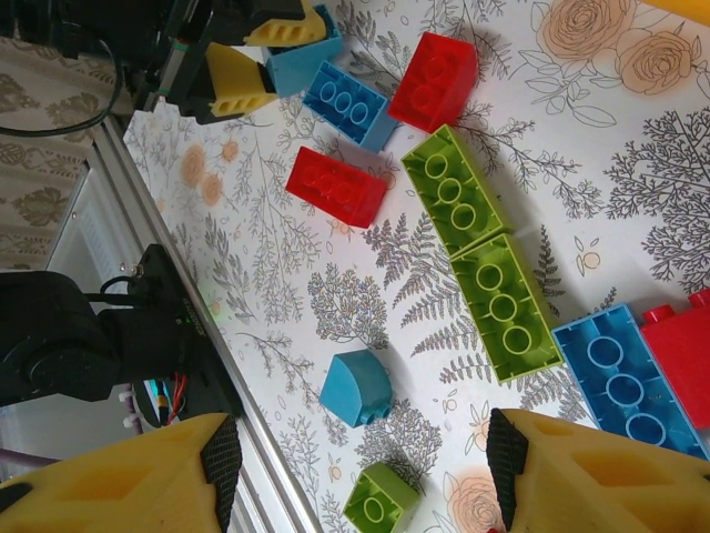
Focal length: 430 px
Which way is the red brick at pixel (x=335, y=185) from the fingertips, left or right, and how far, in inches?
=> It comes to 0.5 inches left.
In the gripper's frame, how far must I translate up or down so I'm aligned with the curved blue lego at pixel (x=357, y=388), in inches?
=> The gripper should go 3.6 inches down.
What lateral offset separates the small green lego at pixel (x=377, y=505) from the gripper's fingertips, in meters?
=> 0.011 meters right.
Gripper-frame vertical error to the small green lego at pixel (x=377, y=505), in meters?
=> It's 0.155 meters down.
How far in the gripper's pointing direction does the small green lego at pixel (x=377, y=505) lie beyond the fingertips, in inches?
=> It's 3.7 inches.
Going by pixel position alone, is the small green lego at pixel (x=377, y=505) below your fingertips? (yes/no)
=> Yes.
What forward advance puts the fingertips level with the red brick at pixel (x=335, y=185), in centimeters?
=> Approx. 19.4 centimeters.
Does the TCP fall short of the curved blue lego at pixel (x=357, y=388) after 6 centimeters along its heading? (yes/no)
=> Yes.
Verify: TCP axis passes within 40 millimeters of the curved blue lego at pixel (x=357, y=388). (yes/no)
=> No.
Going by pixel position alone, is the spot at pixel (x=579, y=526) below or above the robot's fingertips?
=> In the image, the spot at pixel (x=579, y=526) is below the robot's fingertips.
